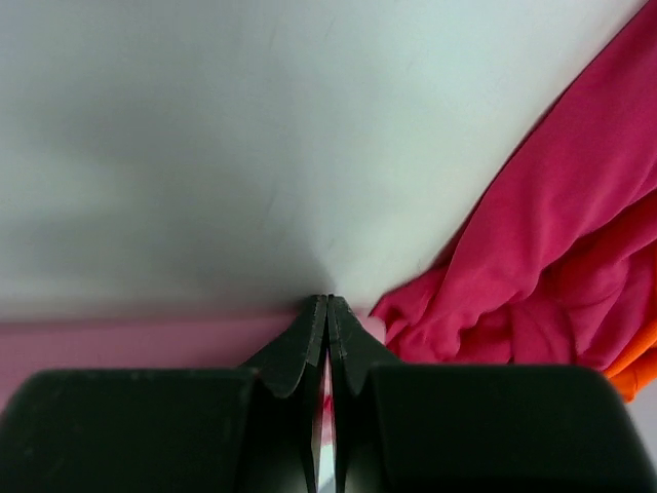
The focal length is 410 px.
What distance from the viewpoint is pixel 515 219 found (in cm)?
16.0

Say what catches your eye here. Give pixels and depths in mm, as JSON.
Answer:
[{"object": "dark crimson t-shirt", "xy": [534, 257], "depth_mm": 167}]

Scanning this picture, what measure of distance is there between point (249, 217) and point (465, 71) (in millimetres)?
68

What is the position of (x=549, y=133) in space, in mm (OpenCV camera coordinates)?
(81, -40, 144)

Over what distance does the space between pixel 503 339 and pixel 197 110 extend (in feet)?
0.72

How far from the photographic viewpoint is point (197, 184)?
0.273 ft

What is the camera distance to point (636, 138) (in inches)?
5.16

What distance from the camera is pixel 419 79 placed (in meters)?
0.10

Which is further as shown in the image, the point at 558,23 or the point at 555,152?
the point at 555,152

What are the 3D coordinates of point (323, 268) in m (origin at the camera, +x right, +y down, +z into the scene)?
(0.000, 0.008, 0.134)

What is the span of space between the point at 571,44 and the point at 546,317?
0.449 feet

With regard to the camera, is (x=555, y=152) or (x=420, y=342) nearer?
(x=555, y=152)

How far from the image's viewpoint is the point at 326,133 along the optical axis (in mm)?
92

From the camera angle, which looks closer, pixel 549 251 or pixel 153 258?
pixel 153 258

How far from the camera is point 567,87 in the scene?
0.14 metres

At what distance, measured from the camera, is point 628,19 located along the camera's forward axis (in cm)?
13.3

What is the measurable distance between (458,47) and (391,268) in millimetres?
88

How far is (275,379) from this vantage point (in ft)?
0.23
